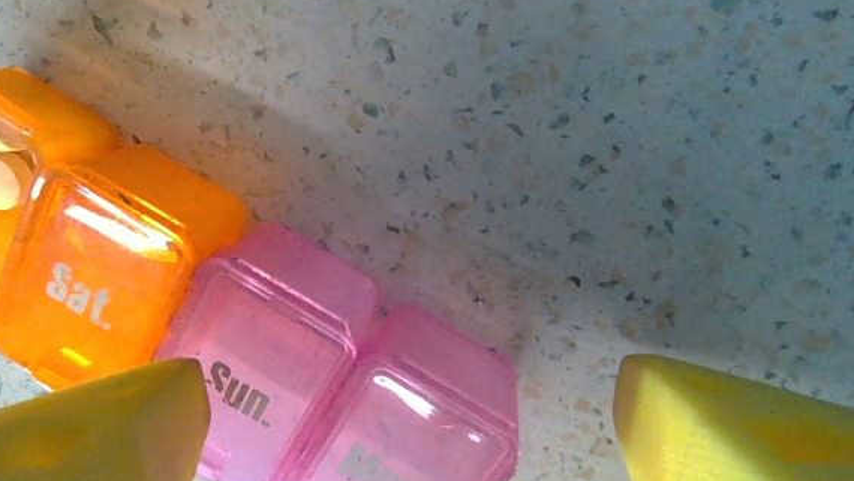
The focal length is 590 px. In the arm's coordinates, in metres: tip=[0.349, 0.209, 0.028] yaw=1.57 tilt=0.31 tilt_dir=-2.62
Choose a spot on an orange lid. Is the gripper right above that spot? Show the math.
Orange lid: pixel (92, 283)
Going straight down, the gripper lands at: (409, 385)
Error right in the image ≈ -0.052 m
Error up in the image ≈ 0.016 m
Image right, in the arm's axes = (cos(yaw), sin(yaw)) = (cos(1.57), sin(1.57)) = (0.001, 1.000)
Image up, in the arm's axes = (-sin(yaw), cos(yaw)) = (-1.000, 0.001)
Move = error right * image right + error up * image up = -0.052 * (0.001, 1.000) + 0.016 * (-1.000, 0.001) = (-0.016, -0.052) m
New position = tip + move = (0.349, 0.209) + (-0.016, -0.052) = (0.333, 0.157) m
Distance to move = sqrt((-0.016)^2 + (-0.052)^2) = 0.054 m
Lined up (within 0.02 m)? 0.054 >= 0.02, so no
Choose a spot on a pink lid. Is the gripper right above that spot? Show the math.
Pink lid: pixel (267, 360)
Going straight down, the gripper lands at: (409, 385)
Error right in the image ≈ -0.022 m
Error up in the image ≈ 0.005 m
Image right, in the arm's axes = (cos(yaw), sin(yaw)) = (cos(1.57), sin(1.57)) = (0.001, 1.000)
Image up, in the arm's axes = (-sin(yaw), cos(yaw)) = (-1.000, 0.001)
Move = error right * image right + error up * image up = -0.022 * (0.001, 1.000) + 0.005 * (-1.000, 0.001) = (-0.005, -0.022) m
New position = tip + move = (0.349, 0.209) + (-0.005, -0.022) = (0.344, 0.187) m
Distance to move = sqrt((-0.005)^2 + (-0.022)^2) = 0.023 m
Lined up (within 0.02 m)? 0.023 >= 0.02, so no
